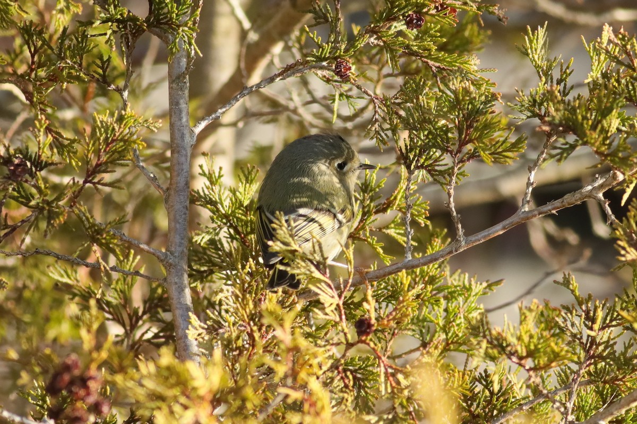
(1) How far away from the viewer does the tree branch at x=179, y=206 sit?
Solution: 37 centimeters
